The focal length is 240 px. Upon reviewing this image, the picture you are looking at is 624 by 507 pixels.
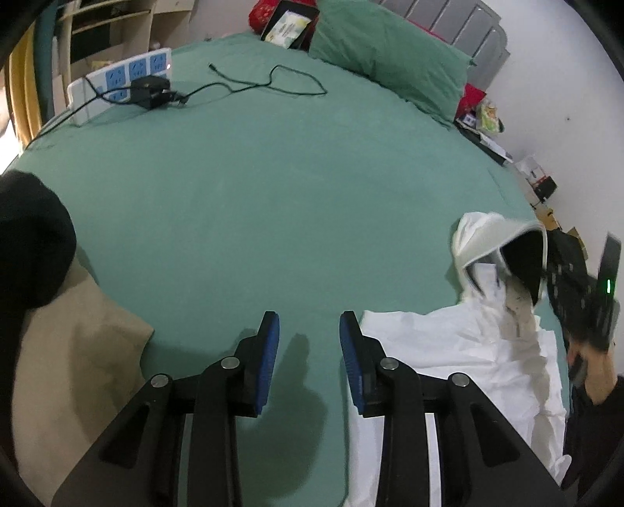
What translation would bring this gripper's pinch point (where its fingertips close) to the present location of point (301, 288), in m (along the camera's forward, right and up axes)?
(0.045, -0.006, 0.011)

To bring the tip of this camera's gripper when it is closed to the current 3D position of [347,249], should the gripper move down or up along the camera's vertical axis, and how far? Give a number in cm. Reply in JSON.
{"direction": "up", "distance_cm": 4.0}

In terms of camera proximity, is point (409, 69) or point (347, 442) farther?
point (409, 69)

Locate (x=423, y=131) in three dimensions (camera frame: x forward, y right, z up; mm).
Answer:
(522, 298, 324)

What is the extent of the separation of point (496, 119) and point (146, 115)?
135.2 cm

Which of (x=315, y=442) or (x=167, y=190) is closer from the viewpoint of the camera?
(x=315, y=442)

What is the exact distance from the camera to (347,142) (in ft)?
1.049

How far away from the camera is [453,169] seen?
0.451 m

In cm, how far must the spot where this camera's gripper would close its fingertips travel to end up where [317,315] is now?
3.8

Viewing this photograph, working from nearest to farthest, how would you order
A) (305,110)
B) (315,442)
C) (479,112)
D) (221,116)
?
(315,442) → (221,116) → (305,110) → (479,112)

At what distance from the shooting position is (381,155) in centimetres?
33.7

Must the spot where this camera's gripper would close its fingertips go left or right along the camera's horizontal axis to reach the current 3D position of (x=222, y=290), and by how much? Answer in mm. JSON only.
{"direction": "left", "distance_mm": 58}

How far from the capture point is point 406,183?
31.6cm

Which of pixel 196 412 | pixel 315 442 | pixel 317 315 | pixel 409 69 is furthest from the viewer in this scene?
pixel 409 69

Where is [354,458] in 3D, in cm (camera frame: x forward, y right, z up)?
(11.0, 2.9, -12.8)

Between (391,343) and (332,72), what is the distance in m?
0.748

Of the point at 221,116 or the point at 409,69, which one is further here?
the point at 409,69

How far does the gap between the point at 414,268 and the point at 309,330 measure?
132mm

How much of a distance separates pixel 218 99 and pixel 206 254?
269mm

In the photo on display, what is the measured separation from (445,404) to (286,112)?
377mm

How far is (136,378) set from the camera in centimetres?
9.6

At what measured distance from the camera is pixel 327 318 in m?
0.169

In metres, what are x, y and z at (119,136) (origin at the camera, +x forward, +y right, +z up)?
(0.190, -0.221, 0.138)

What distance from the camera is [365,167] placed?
0.296m

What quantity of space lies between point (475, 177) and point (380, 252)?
50.8 cm

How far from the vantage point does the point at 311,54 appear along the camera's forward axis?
65.8 cm

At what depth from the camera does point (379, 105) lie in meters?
0.512
